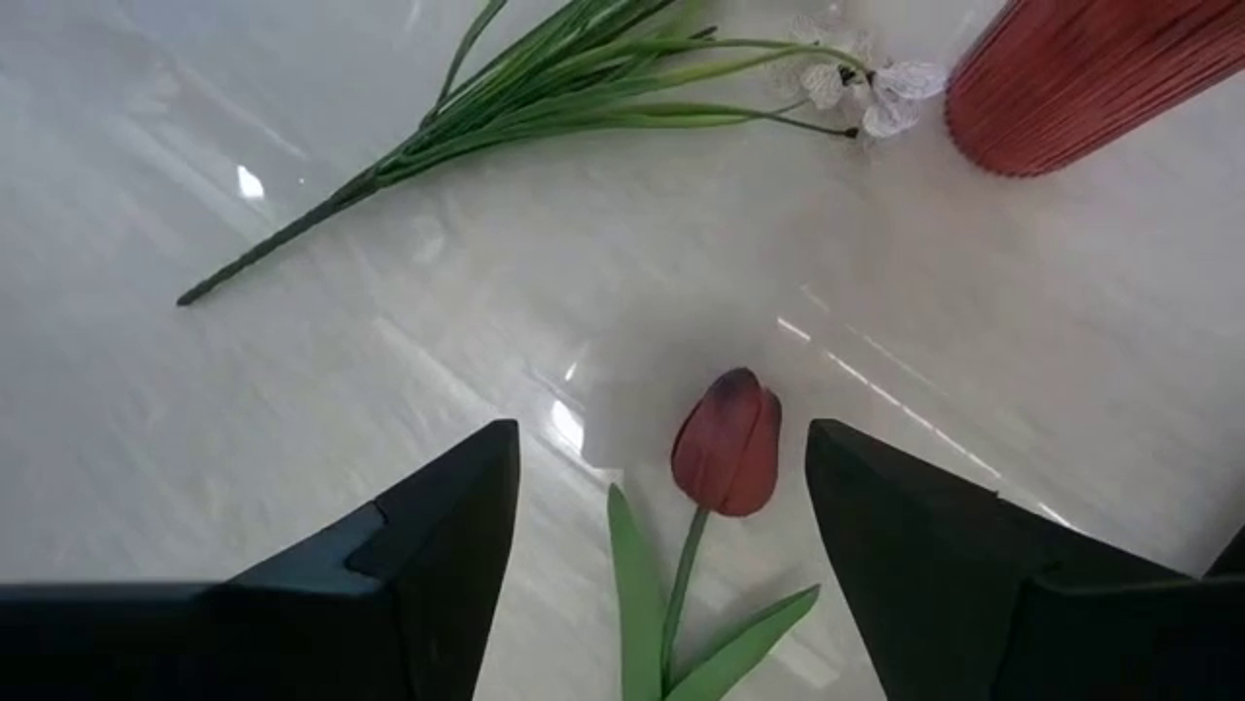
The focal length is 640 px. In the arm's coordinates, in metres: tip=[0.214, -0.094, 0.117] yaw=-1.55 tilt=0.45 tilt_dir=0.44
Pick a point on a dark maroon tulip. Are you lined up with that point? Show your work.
Dark maroon tulip: pixel (724, 458)
Spot straight below the gripper: (712, 418)
Error right in the picture ≈ 0.004 m
Error up in the picture ≈ -0.012 m
Picture right, in the arm's axes = (cos(yaw), sin(yaw)) = (cos(-1.55), sin(-1.55)) = (0.021, -1.000)
Picture up, in the arm's axes = (-sin(yaw), cos(yaw)) = (1.000, 0.021)
Move = error right * picture right + error up * picture up = 0.004 * (0.021, -1.000) + (-0.012) * (1.000, 0.021) = (-0.012, -0.004) m
Goal = tip + move = (0.214, -0.094) + (-0.012, -0.004) = (0.202, -0.098) m
Length of the move = sqrt((-0.012)^2 + (-0.004)^2) = 0.013 m
Lined up (within 0.02 m)? 0.013 < 0.02, so yes
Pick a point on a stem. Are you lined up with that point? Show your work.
Stem: pixel (703, 513)
Spot straight below the gripper: (712, 418)
Error right in the picture ≈ -0.004 m
Error up in the picture ≈ -0.034 m
Picture right, in the arm's axes = (cos(yaw), sin(yaw)) = (cos(-1.55), sin(-1.55)) = (0.021, -1.000)
Picture up, in the arm's axes = (-sin(yaw), cos(yaw)) = (1.000, 0.021)
Move = error right * picture right + error up * picture up = -0.004 * (0.021, -1.000) + (-0.034) * (1.000, 0.021) = (-0.034, 0.003) m
Goal = tip + move = (0.214, -0.094) + (-0.034, 0.003) = (0.180, -0.091) m
Length of the move = sqrt((-0.034)^2 + 0.003^2) = 0.034 m
Lined up (within 0.02 m)? 0.034 >= 0.02, so no
